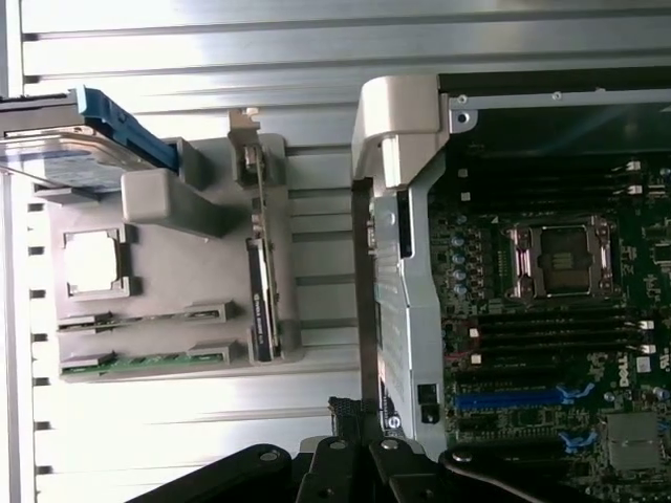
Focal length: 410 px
* **the holder @ (211, 284) camera depth:** 36.6 cm
* **camera depth of the socket @ (561, 257):** 35.9 cm
* **farther target (the point at (540, 437), the point at (218, 480)):** The point at (540, 437)
* **viewer distance to the ram @ (148, 363):** 34.9 cm
* **the point at (361, 156) depth value:** 25.7 cm
* **the point at (253, 60) depth estimate:** 38.7 cm
* **depth reading for the point at (575, 447):** 34.3 cm
